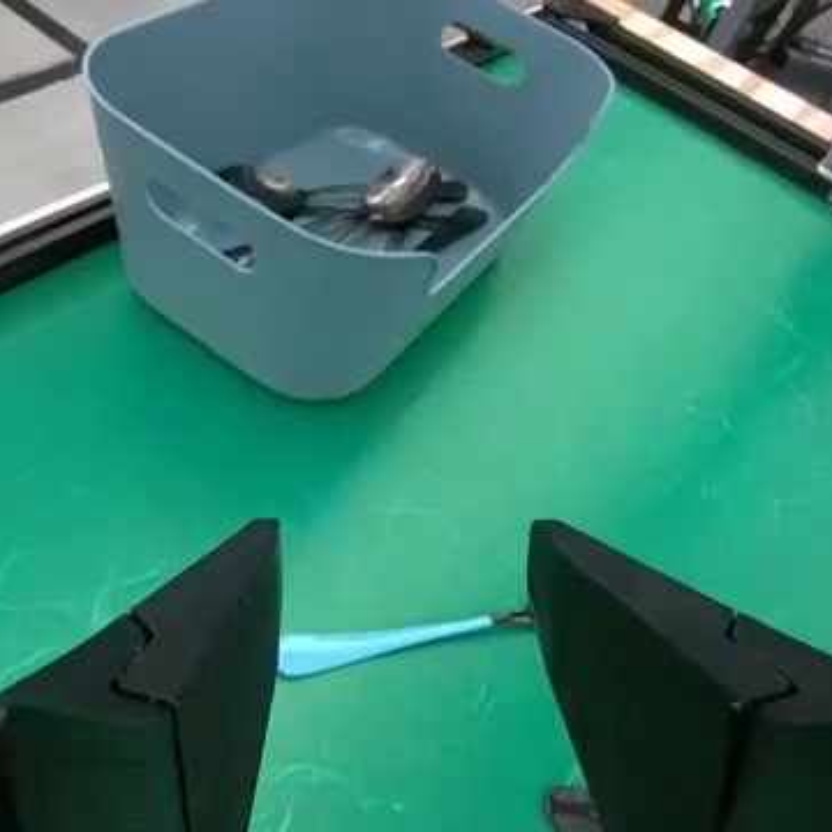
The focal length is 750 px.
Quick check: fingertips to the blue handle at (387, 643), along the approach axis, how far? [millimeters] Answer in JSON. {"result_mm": 164}
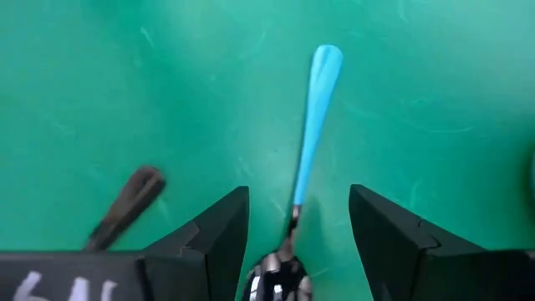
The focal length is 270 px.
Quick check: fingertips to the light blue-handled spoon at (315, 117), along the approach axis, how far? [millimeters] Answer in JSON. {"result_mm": 64}
